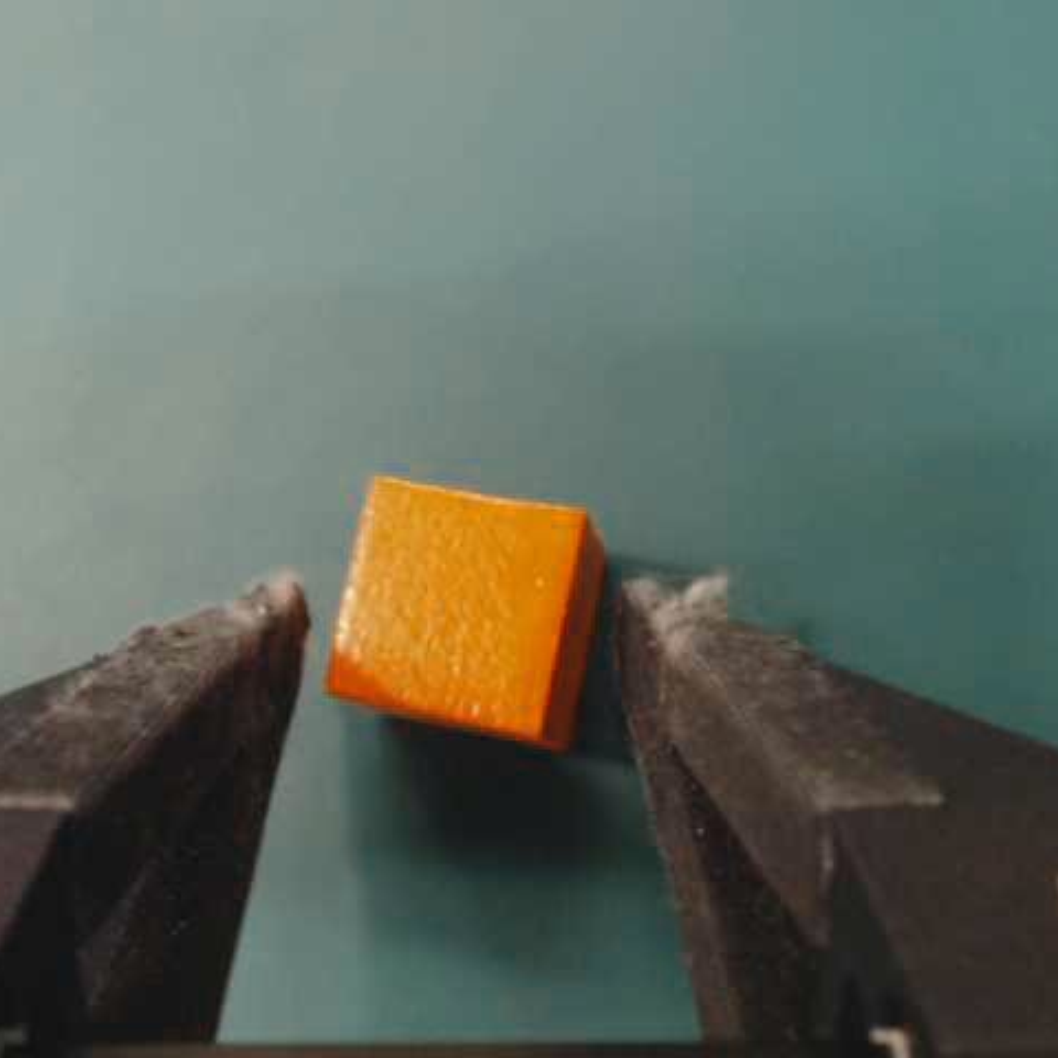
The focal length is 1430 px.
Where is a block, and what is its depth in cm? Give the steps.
Pixel: (466, 611)
Opposite edges: (446, 726), (492, 497)
Apparent size = sqrt((492 - 446)^2 + (726 - 497)^2) = 234 px
Actual size ≈ 2.2 cm
Depth = focal length * actual size / apparent size = 1430 * 2.2 / 234 = 13.4 cm
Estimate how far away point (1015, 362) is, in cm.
16.0
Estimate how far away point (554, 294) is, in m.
0.169
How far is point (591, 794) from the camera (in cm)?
15.9
